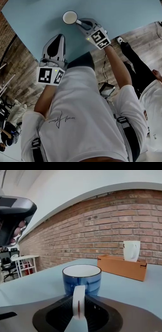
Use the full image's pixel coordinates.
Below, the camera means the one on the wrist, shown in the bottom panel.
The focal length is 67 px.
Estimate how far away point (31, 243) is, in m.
1.727
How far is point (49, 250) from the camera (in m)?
1.176
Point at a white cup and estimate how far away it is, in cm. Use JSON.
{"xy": [131, 251], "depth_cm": 23.3}
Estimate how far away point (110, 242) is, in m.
0.572
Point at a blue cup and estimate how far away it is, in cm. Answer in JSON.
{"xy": [81, 278], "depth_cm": 11.0}
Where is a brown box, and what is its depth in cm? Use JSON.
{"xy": [122, 266], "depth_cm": 26.6}
